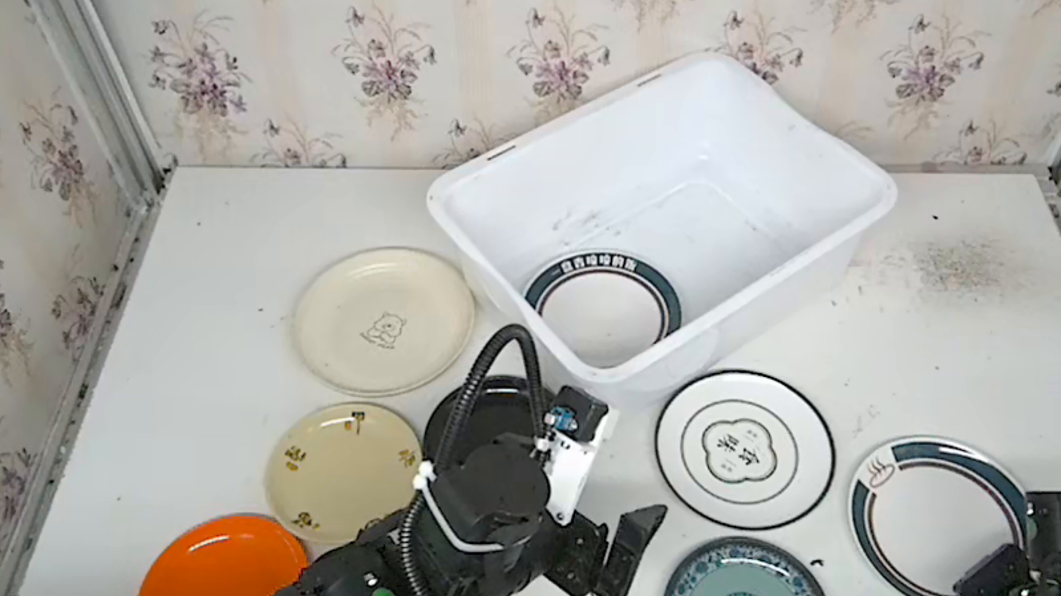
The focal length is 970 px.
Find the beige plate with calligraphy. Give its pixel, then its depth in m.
(322, 461), 0.965 m
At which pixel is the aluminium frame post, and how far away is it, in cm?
(154, 163), 124.0 cm
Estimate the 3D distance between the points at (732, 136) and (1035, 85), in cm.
39.5
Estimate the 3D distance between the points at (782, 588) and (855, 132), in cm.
62.3
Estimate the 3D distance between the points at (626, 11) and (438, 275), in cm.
37.9
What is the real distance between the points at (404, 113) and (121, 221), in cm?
38.3
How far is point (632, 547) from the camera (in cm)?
69.0
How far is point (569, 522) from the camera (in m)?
0.685
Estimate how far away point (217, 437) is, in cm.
98.3
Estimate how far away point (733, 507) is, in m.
0.943
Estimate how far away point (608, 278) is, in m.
1.115
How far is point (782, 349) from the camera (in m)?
1.068
